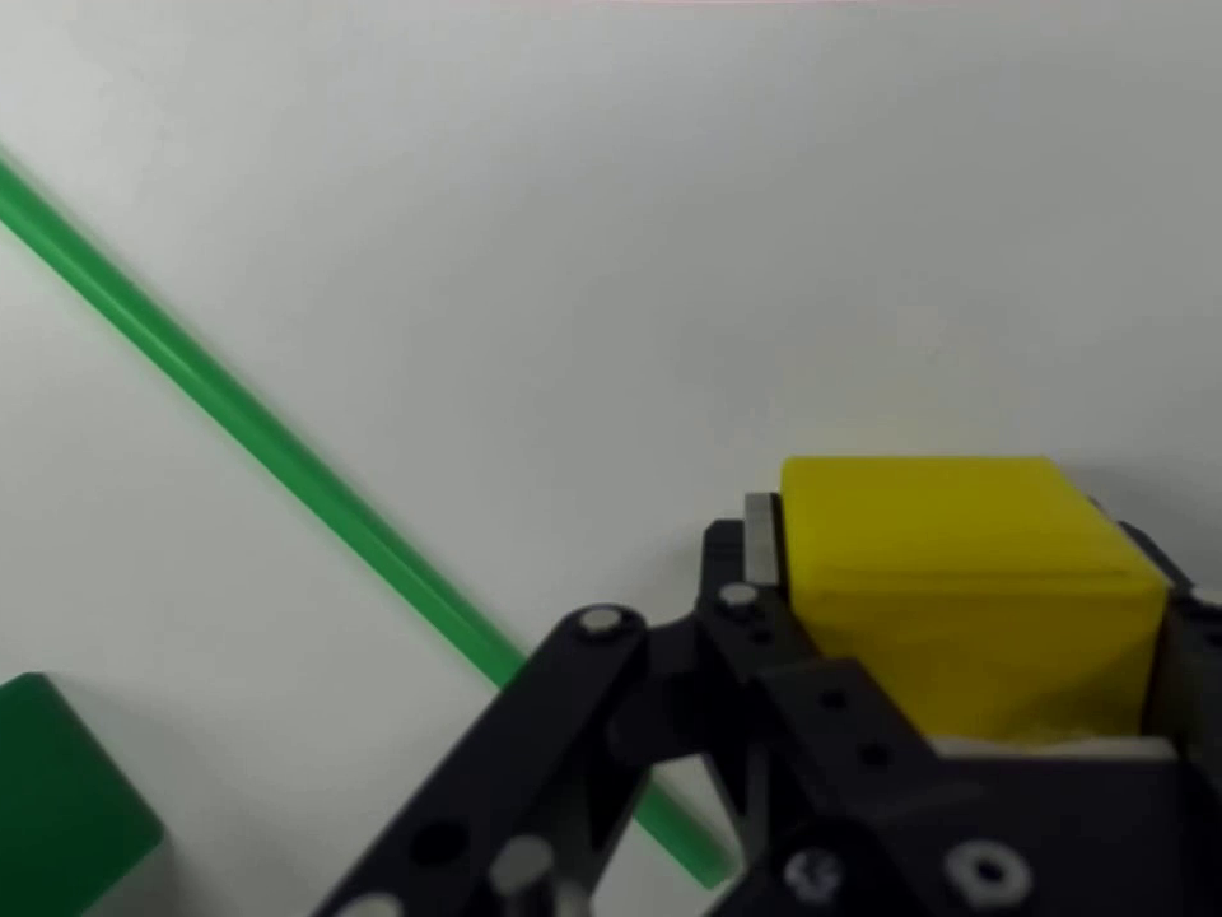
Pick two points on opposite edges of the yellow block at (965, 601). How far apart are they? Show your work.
True size ≈ 5.3 cm
Edge pixels: (792, 601), (1166, 601)
Apparent size = 1166 − 792 = 374 px
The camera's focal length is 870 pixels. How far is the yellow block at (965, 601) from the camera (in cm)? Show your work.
Distance from the camera = focal length × true size ÷ apparent size = 870 × 5.3 ÷ 374 = 12.3 cm
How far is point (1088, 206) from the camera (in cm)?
17.4
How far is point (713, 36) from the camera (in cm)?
17.0
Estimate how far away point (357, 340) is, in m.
0.183
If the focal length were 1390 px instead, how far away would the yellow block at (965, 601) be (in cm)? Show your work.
Distance from the camera = focal length × true size ÷ apparent size = 1390 × 5.3 ÷ 374 = 19.7 cm
